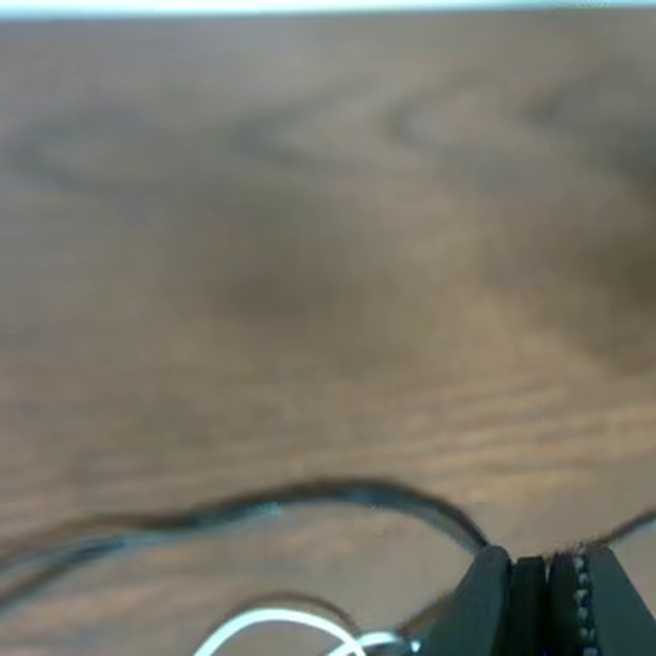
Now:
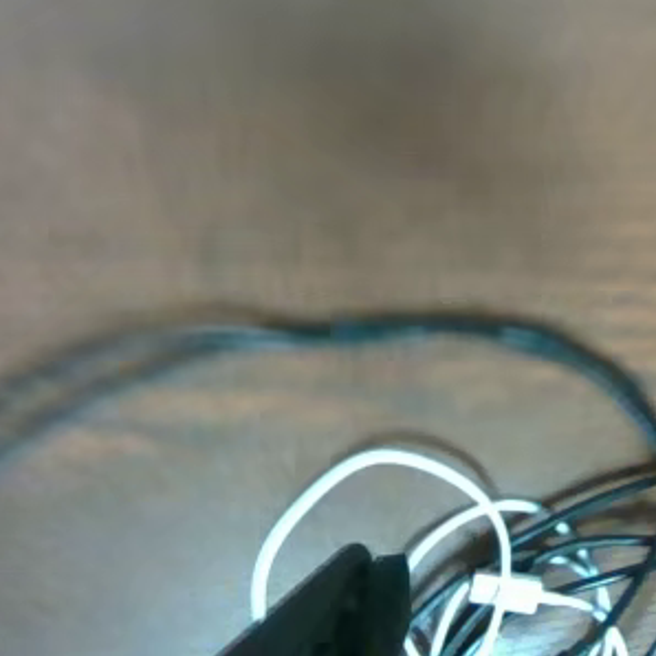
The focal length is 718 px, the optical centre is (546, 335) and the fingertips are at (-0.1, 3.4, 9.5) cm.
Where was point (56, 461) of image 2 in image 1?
out of view
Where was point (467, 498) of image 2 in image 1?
[333, 639]
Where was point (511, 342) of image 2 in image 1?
[352, 500]
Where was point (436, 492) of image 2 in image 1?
[305, 639]
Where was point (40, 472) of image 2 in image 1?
out of view
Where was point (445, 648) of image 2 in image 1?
out of view
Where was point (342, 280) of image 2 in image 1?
[202, 478]
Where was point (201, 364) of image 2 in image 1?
[80, 571]
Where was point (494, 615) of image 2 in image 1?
out of view
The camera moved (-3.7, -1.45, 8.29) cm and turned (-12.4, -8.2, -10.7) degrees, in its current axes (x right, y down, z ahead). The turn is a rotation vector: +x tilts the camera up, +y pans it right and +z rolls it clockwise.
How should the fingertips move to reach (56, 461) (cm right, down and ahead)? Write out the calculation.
Match in image 1: out of view, so can't triangulate
Depth by eye ≈ 25.6 cm
Right of the camera ≈ -17.7 cm
Down from the camera ≈ 4.5 cm
From the fingertips = (right, down, depth) − fingertips = (-17.7, 4.5, 25.6) − (-0.1, 3.4, 9.5) = (-17.6, 1.1, 16.1) cm
Between the fingers? no
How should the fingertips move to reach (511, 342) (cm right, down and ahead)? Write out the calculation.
Match in image 1: (352, 500)
Lens distortion: small
Corrected for the turn = (352, 500) rotated by (12.4, 8.2, 10.7) degrees = (450, 313)
Parallax in x = 450 − 511 = -61 px
Pixels from centre = 450 − 546 = -96 px
Depth = (focal length × move right − pixels from centre × move ahead) / parallax = (718 × (-3.7) − (-96) × 8.29) / (-61) = (-2656.6 − (-795.84)) / (-61) = -1860.76 / (-61) = 30.5 cm
Right of the camera = (x − centre x) × depth / focal length = (511 − 546) × 30.5 / 718 = -1.5 cm
Down from the camera = (y − centre y) × depth / focal length = (342 − 335) × 30.5 / 718 = 0.3 cm
From the fingertips = (right, down, depth) − fingertips = (-1.5, 0.3, 30.5) − (-0.1, 3.4, 9.5) = (-1.4, -3.1, 21.0) cm
Between the fingers? no
